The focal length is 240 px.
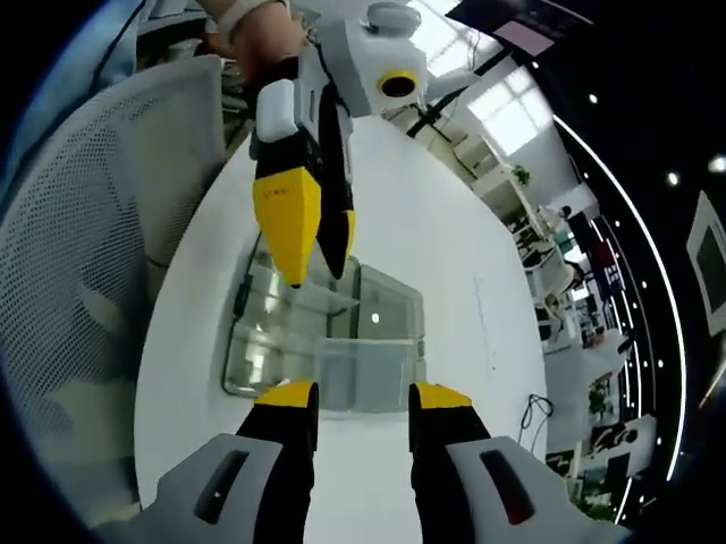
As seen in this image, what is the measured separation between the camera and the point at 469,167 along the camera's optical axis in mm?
4102

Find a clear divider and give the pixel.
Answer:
(363, 374)

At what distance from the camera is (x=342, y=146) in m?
0.16

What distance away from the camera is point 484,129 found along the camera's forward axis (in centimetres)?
375.9

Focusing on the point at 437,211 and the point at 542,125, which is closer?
the point at 437,211

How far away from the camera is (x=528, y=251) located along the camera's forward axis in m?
3.43

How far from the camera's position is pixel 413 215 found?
48.4 cm

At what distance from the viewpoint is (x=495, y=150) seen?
4.03 meters

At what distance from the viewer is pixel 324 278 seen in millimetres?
288

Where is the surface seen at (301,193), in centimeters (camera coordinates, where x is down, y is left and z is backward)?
(-3.2, 2.4, -8.4)

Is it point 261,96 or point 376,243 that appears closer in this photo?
point 261,96

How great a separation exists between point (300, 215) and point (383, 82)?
0.358ft

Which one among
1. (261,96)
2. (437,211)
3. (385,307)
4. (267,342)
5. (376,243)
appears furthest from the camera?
(437,211)

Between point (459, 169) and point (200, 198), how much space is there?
4.47 metres

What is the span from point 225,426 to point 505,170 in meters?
4.15

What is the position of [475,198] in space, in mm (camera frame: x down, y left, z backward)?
(-333, -471, -897)

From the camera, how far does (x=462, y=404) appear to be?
0.251ft

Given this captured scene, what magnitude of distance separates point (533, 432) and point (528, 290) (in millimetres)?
632
